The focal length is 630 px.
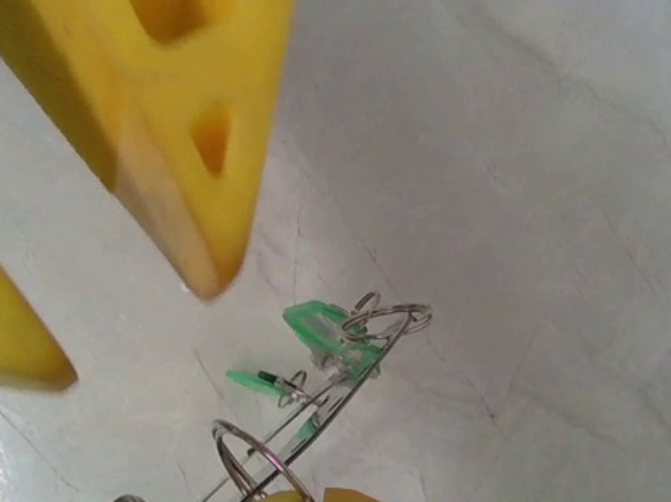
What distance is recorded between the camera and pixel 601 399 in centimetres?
31.8

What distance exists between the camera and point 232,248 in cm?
6.9

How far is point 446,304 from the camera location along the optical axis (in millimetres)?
319

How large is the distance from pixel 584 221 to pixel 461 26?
127 millimetres

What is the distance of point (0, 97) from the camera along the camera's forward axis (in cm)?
31.3

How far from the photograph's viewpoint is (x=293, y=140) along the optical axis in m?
0.33

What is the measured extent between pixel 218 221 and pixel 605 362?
0.997 ft

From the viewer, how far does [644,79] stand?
1.218ft

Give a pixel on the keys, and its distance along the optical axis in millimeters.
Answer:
(314, 324), 307 millimeters

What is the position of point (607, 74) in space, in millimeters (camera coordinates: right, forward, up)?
(153, 369, 99)

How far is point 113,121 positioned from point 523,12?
13.82 inches

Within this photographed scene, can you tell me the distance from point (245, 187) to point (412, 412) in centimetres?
25.4

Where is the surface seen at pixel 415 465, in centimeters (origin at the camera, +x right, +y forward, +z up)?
(3.8, 29.6, -10.2)

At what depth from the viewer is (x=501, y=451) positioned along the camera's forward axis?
0.30 m

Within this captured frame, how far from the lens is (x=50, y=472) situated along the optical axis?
10.67 inches

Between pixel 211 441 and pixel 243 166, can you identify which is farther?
pixel 211 441

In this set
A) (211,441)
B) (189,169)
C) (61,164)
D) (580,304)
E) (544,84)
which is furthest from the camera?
(544,84)

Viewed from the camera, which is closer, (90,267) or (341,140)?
(90,267)
